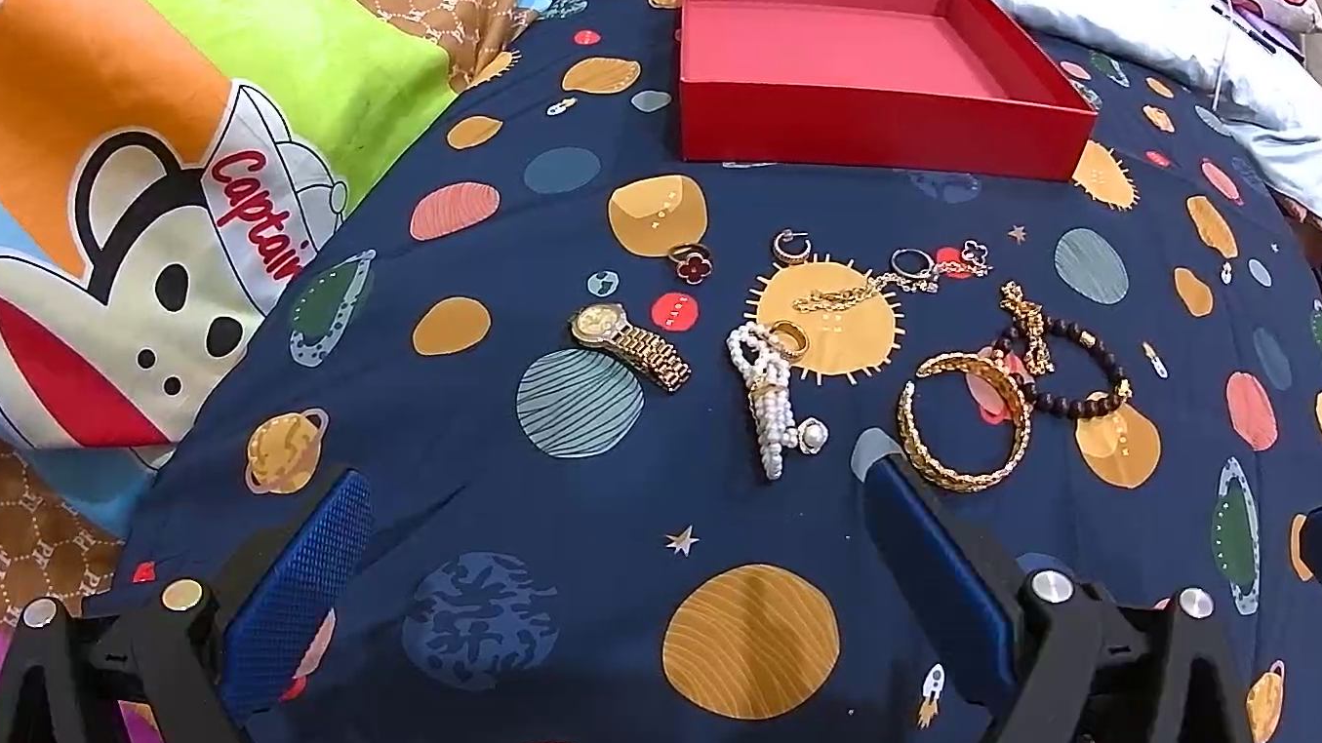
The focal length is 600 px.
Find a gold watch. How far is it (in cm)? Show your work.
Location: (598, 326)
Edges: (576, 312), (689, 373)
Size in pixels = √((689 - 576)² + (373 - 312)²) = 128 px
True size ≈ 5.3 cm
Distance = focal length × true size / size in pixels = 600 × 5.3 / 128 = 24.8 cm
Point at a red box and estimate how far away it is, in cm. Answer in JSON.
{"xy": [809, 58], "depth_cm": 38.1}
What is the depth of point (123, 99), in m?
0.194
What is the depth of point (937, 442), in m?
0.196
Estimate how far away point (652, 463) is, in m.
0.205
